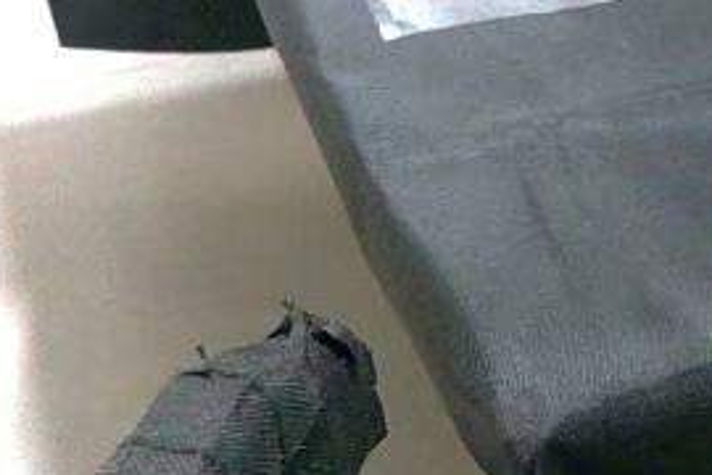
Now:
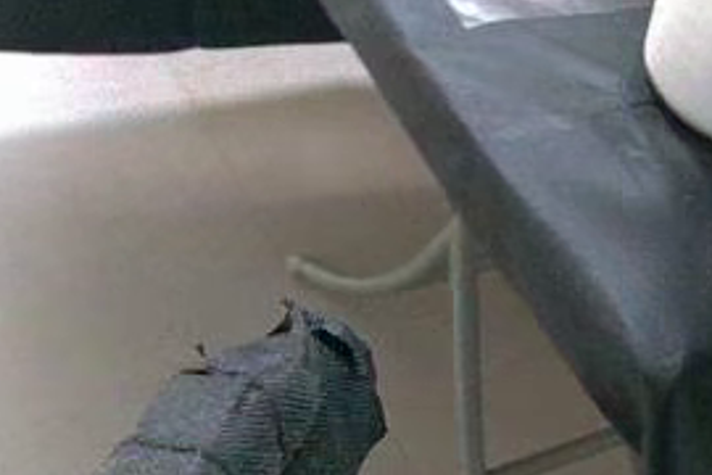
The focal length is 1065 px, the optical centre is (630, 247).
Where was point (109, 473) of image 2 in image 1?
on the gripper
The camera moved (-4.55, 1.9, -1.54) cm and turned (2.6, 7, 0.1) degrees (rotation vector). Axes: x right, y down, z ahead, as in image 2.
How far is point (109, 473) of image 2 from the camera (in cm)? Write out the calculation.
Match in image 1: it moves with the camera, so can't triangulate
Depth by eye ≈ 7.2 cm
